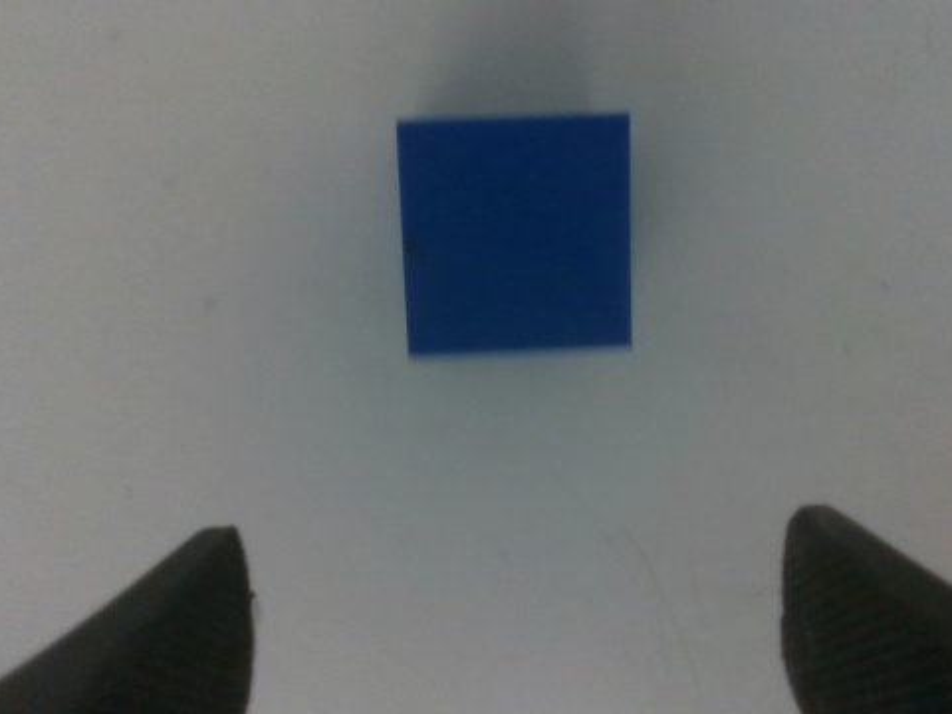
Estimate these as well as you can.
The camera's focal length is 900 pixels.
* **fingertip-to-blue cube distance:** 99 mm
